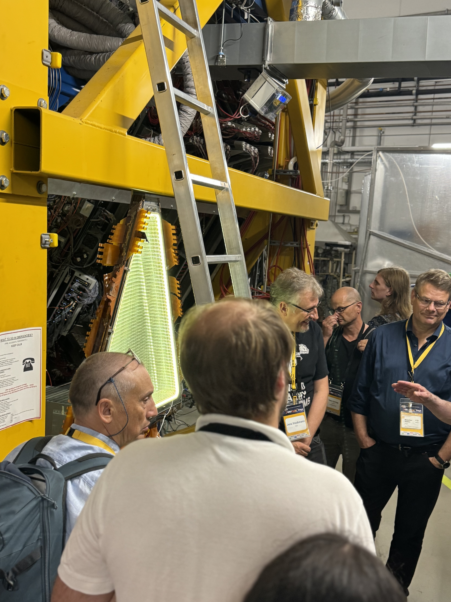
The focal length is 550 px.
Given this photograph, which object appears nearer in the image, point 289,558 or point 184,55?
point 289,558

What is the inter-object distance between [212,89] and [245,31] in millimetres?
960

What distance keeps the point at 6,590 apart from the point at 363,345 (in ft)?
8.56

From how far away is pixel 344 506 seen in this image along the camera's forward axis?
858mm

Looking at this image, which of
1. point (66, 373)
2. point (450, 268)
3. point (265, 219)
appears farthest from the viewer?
point (450, 268)

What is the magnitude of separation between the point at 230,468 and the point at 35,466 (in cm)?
65

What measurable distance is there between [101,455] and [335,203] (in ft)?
35.4

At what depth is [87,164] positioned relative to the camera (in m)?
1.76

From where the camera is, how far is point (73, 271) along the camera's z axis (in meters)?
3.33

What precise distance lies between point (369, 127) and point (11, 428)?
10929 mm

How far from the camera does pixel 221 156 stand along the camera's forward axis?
235 cm

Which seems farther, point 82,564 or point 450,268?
point 450,268

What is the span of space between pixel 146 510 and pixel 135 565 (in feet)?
0.31

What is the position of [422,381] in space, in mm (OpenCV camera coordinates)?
(1047, 425, 2829)

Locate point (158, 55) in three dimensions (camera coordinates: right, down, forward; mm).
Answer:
(-225, -830, 1925)

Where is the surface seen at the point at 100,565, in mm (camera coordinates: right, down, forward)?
(-229, 484, 981)

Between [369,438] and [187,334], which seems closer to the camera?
[187,334]

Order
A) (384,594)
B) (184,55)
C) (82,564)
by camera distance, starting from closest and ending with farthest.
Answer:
(384,594) < (82,564) < (184,55)

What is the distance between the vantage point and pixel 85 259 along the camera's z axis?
3415 mm

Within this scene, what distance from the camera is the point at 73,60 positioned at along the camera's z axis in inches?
116

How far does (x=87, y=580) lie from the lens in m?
0.98

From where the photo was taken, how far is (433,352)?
9.42ft

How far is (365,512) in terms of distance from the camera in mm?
846
